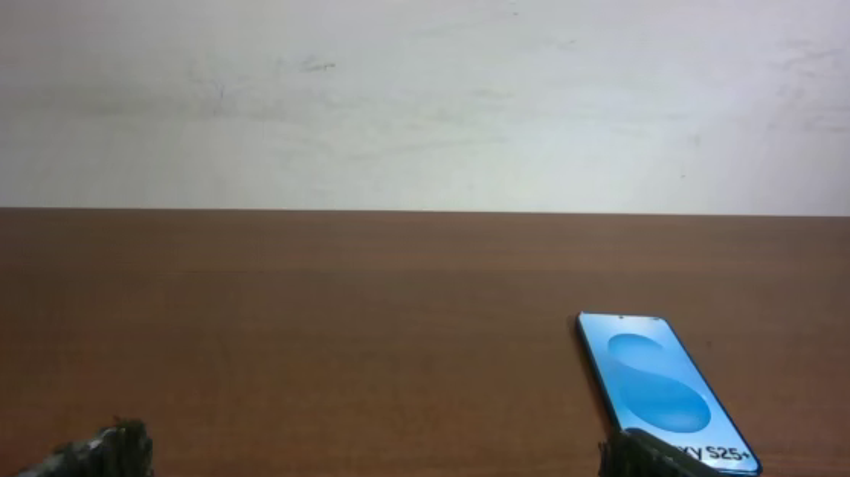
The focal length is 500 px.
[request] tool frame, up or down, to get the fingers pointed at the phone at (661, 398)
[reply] It's down.
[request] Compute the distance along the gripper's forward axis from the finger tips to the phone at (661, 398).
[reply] Roughly 7.8 inches ahead of the tips.
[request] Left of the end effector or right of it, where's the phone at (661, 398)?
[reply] Pretty sure it's right.
